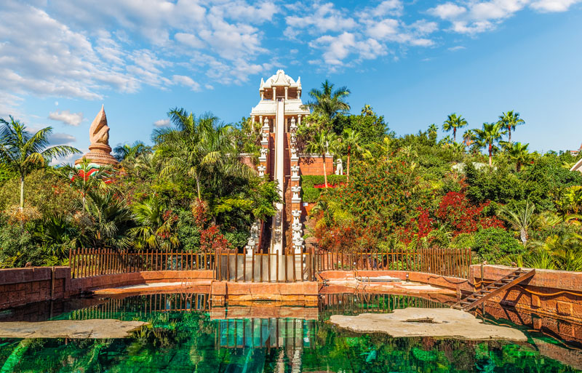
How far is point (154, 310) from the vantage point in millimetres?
10922

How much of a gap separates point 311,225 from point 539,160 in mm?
14706

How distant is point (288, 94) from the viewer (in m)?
68.9

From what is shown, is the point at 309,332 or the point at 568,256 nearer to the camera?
the point at 309,332

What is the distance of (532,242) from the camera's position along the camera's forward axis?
643 inches

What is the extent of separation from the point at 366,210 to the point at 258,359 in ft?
49.6

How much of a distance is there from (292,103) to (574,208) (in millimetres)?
42792

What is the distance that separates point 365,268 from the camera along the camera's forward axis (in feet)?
58.6

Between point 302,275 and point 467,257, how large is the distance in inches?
227

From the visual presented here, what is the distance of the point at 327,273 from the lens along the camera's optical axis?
17359mm

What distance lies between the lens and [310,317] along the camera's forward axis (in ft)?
32.9

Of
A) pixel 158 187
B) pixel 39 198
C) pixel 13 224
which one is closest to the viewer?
pixel 13 224

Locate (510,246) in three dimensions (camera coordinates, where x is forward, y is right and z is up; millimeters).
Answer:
(15898, 8446, -2297)

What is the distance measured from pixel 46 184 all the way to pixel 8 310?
898cm

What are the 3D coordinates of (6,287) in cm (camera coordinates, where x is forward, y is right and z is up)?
(1080, -745, -265)

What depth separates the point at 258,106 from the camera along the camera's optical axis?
61.2 metres

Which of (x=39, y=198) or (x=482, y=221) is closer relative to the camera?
(x=39, y=198)

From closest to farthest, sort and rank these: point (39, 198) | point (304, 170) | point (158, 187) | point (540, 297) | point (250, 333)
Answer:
point (250, 333) → point (540, 297) → point (39, 198) → point (158, 187) → point (304, 170)

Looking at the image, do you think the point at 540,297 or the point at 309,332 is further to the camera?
the point at 540,297

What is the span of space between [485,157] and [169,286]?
120 ft

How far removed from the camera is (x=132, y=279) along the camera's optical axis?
15.6m

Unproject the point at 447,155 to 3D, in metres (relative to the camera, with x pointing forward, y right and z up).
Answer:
(46.03, 17.40, 3.49)

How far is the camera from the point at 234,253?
1316 centimetres
